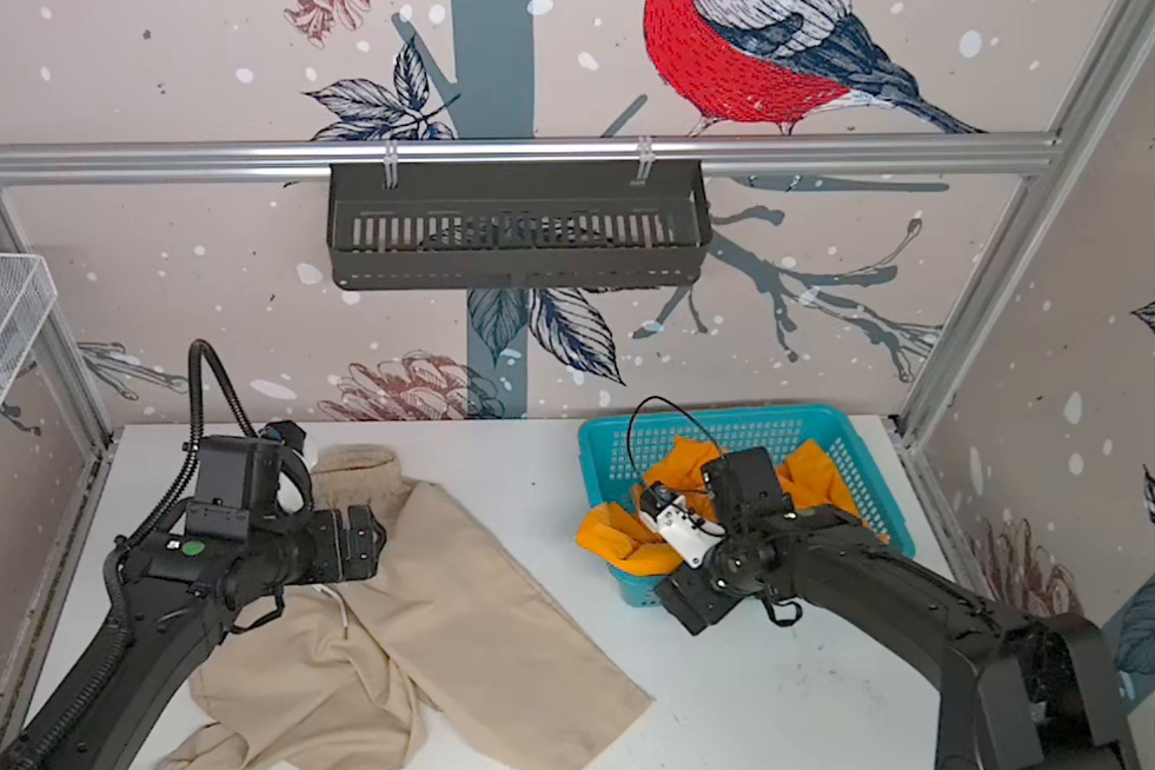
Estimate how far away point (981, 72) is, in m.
0.893
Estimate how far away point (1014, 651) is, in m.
0.529
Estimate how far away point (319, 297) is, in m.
1.109
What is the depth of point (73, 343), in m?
1.151
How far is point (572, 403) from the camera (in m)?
1.241
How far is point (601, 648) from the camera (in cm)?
100.2
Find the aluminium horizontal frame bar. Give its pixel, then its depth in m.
(530, 158), 0.955 m
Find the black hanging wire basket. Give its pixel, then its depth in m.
(386, 233), 0.951 m
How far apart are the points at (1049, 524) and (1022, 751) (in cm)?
60.2
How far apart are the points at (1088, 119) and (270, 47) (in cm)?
85.6
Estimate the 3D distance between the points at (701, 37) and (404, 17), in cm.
30.5
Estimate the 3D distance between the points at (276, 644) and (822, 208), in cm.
82.1
